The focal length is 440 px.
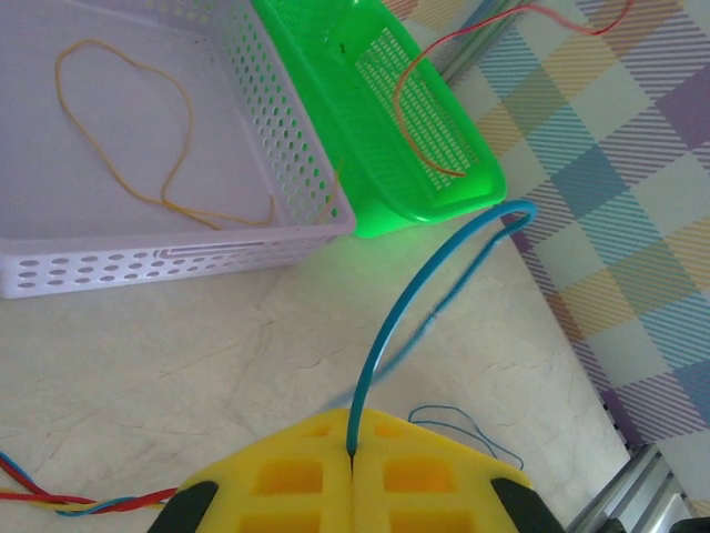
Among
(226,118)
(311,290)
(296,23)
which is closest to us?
(311,290)

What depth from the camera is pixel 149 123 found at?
401mm

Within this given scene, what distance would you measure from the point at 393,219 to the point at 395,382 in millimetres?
159

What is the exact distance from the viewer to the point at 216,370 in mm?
328

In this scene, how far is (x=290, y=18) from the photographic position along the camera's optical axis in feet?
1.877

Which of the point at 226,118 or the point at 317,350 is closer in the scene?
the point at 317,350

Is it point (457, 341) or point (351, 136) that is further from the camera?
point (457, 341)

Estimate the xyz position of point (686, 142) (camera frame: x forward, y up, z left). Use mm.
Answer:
(603, 175, -472)

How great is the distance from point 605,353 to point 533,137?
384 millimetres

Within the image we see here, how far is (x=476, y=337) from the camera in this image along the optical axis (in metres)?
0.532

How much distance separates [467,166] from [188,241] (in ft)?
1.400

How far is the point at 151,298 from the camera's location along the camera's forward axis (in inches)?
12.82

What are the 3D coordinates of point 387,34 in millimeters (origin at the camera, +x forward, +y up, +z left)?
(627, 337, -57)

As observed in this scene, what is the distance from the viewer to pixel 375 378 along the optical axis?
41.1 centimetres

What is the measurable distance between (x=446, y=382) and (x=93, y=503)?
33.1cm

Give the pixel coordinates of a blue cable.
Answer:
(408, 301)

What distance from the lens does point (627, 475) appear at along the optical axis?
570 millimetres

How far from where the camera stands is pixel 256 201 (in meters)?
0.430
